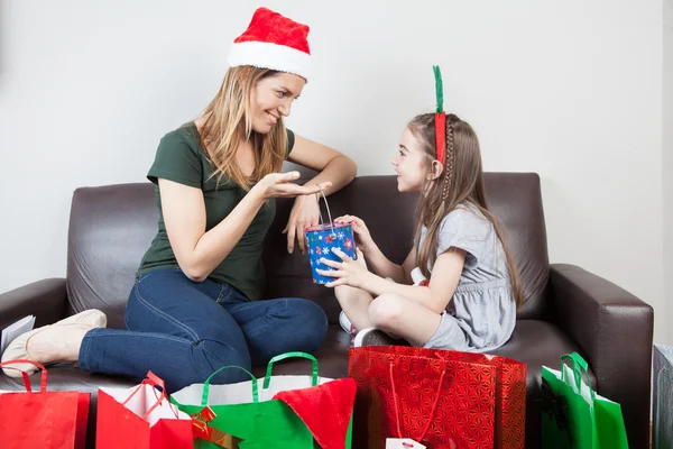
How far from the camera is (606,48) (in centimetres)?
229

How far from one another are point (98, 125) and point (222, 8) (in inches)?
24.2

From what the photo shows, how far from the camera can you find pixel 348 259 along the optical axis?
1.65 meters

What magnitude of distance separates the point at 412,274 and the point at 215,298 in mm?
546

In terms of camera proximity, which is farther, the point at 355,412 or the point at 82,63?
the point at 82,63

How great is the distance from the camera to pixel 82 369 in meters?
1.60

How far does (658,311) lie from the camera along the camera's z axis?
92.4 inches

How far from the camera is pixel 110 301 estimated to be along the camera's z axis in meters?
2.15

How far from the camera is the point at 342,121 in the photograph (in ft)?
7.84

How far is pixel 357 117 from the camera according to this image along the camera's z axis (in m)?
2.38

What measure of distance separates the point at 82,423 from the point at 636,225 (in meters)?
1.87

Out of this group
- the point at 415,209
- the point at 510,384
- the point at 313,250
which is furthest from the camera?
the point at 415,209

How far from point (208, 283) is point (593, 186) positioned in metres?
1.39

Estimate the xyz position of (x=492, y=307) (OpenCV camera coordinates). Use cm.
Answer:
(42, 22, 180)

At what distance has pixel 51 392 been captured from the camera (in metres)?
1.40

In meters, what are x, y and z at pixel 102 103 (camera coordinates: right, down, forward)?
(-0.84, -0.43, 2.41)

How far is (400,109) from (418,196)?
15.9 inches

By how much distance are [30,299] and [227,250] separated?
0.68 metres

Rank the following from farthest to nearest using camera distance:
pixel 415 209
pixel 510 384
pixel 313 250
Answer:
pixel 415 209 > pixel 313 250 > pixel 510 384

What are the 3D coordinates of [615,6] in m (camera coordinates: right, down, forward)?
(0.95, -0.74, 2.27)

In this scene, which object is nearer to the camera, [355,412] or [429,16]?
[355,412]

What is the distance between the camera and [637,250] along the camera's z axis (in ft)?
7.66

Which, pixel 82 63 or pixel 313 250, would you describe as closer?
pixel 313 250
